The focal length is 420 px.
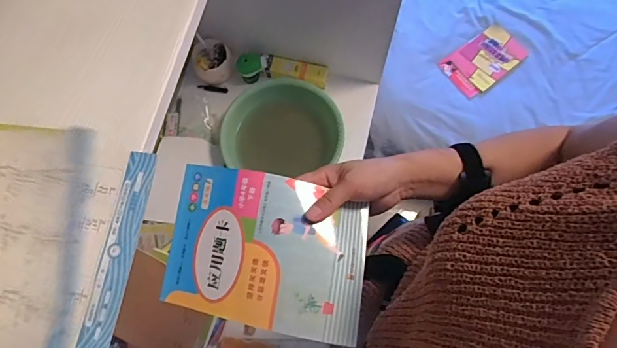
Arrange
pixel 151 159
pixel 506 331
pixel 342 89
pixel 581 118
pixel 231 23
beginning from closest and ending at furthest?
pixel 506 331 < pixel 151 159 < pixel 231 23 < pixel 342 89 < pixel 581 118

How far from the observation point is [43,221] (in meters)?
0.312

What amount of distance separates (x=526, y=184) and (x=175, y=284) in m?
0.337

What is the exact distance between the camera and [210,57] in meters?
1.020

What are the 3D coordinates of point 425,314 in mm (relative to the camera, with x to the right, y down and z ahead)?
(87, 104, 309)

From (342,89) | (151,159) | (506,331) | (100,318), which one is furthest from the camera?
(342,89)

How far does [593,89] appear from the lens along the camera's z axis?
138.5 cm

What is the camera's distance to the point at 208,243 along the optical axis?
42.3 centimetres

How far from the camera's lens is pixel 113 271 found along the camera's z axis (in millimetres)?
330

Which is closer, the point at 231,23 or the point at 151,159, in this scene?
the point at 151,159

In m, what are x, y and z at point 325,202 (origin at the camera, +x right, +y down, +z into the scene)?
(0.016, 0.027, 0.402)

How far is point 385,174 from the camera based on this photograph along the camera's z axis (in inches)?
16.22

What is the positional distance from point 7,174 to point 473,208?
37.0cm

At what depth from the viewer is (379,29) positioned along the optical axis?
0.934 metres

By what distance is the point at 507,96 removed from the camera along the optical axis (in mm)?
1364

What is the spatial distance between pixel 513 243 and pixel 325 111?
782 millimetres

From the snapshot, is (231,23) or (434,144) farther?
(434,144)

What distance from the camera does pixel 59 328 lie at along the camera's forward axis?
0.282 meters

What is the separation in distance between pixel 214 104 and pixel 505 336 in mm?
943

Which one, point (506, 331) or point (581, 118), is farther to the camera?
point (581, 118)

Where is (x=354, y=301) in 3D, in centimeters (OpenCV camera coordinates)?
(4.3, 12.0, 39.3)

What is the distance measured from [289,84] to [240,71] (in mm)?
150

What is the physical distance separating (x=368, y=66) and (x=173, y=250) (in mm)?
745
